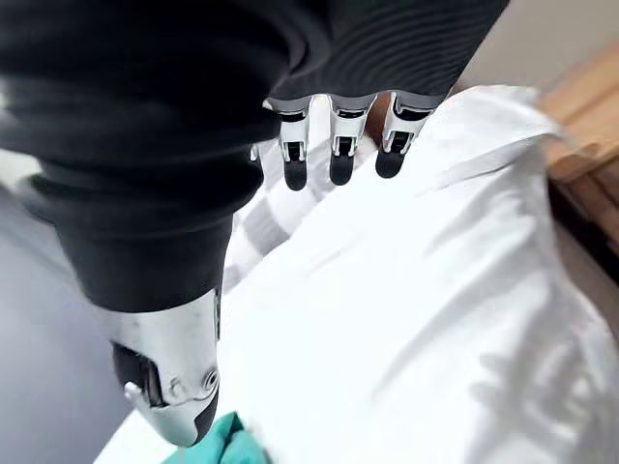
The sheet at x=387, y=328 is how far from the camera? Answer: From the lens, the sheet at x=387, y=328 is about 246 mm away.
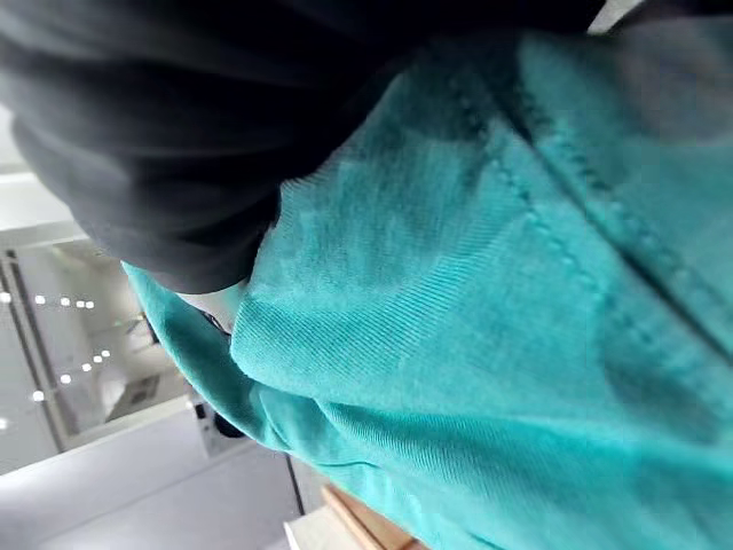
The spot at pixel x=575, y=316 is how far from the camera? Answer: From the lens, the spot at pixel x=575, y=316 is about 46 mm away.
